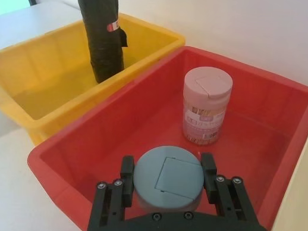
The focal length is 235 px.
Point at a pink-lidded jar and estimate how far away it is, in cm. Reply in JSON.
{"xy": [206, 105], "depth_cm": 23.4}
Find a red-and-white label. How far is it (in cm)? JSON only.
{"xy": [112, 27], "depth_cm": 31.0}
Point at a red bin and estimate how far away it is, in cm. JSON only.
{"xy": [81, 143], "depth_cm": 22.6}
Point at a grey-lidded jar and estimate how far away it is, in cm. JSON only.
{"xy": [166, 178], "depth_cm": 16.1}
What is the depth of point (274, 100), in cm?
27.5
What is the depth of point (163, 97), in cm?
31.7
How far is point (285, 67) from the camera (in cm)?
32.8
